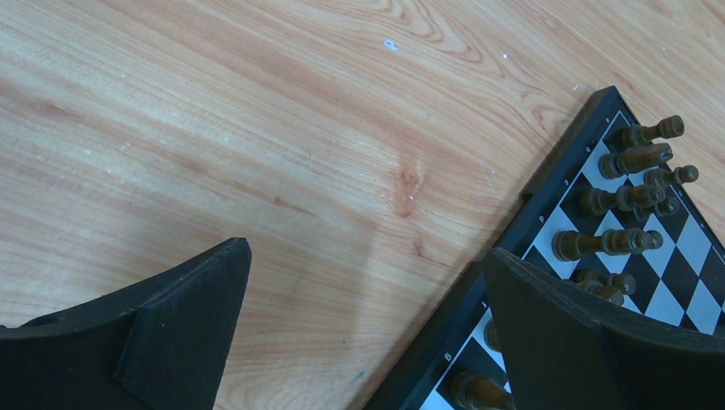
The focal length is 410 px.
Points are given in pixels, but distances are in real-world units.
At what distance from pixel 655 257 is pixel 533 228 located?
10.9cm

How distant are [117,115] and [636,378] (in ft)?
0.605

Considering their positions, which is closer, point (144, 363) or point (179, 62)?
point (144, 363)

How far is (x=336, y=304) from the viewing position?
190 mm

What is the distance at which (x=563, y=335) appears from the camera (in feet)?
0.281

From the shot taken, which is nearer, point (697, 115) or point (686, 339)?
point (686, 339)

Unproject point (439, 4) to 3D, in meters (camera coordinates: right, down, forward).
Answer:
(0.045, -0.119, 0.240)

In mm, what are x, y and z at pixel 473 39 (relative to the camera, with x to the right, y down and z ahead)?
(68, -101, 247)

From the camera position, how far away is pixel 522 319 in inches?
4.30

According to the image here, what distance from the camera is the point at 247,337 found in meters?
0.172

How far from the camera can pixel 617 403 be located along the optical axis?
67 millimetres

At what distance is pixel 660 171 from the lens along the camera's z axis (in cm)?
26.2

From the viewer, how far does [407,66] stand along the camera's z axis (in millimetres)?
224

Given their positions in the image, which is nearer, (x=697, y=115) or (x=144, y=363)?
(x=144, y=363)

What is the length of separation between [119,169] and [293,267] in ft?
0.266

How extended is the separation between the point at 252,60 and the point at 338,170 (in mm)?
65

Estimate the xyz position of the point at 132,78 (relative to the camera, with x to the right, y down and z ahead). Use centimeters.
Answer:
(-9.5, -5.2, 16.8)

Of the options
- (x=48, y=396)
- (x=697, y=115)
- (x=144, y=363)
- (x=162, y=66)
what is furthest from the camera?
(x=697, y=115)

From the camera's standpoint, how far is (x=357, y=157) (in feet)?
0.671

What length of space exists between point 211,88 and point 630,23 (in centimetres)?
32.7

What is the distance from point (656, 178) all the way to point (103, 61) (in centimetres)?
31.5

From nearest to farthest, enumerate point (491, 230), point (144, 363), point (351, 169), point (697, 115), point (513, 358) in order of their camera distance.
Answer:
point (144, 363) < point (513, 358) < point (351, 169) < point (491, 230) < point (697, 115)

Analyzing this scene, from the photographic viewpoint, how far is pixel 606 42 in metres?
0.302
